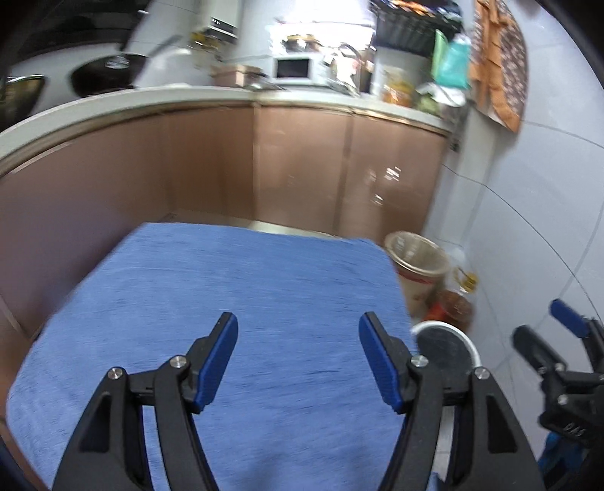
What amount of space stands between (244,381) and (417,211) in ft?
3.552

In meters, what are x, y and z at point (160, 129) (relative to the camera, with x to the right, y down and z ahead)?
(-0.372, -0.334, 0.473)

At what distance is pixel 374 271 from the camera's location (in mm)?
406

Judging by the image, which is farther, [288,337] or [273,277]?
[273,277]

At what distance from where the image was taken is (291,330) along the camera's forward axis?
296 mm

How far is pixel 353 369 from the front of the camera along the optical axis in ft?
0.821

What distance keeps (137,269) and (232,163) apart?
0.685 metres

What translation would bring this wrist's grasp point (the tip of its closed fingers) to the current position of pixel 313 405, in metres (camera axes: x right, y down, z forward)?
(0.016, 0.129, 0.081)

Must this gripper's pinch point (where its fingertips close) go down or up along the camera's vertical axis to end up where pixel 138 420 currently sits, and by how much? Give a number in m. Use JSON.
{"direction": "down", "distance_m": 0.026}

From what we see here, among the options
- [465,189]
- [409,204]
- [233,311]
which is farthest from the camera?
[409,204]

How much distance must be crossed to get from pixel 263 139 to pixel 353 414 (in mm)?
1125

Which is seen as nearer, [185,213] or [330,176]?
[185,213]

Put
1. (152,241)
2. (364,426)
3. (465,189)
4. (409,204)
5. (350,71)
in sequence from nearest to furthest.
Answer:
(364,426) < (152,241) < (465,189) < (409,204) < (350,71)

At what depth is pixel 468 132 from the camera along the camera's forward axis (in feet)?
1.969

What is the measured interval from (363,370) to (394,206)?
0.959 metres

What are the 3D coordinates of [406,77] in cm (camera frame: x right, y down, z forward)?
(68.5, -112.9, 103.6)

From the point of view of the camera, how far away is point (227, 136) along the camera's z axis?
31.49 inches

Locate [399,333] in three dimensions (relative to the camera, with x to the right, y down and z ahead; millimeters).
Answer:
(143, 113, 295)

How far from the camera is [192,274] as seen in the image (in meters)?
0.367

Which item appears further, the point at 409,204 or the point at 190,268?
the point at 409,204

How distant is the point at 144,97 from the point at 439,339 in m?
1.027

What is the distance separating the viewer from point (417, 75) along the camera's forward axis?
1.004 meters

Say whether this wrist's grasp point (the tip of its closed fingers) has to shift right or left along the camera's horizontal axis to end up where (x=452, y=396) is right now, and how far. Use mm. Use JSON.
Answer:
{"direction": "right", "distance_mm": 55}

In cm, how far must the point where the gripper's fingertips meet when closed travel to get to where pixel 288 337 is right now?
17.3

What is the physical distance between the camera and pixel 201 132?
2.119 ft

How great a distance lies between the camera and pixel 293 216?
4.015ft

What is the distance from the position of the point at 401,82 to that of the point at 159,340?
64.52 inches
